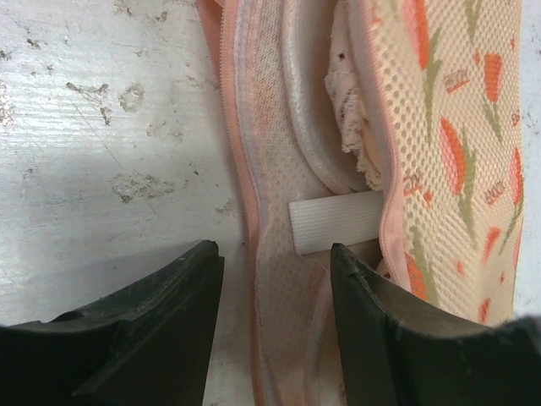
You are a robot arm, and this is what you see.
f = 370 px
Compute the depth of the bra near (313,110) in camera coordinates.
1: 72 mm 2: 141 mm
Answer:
2
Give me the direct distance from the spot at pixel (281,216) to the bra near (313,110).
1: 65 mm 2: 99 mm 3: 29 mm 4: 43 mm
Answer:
4
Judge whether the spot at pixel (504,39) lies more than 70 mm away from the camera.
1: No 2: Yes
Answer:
2
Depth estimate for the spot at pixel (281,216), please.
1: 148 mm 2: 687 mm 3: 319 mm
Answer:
1
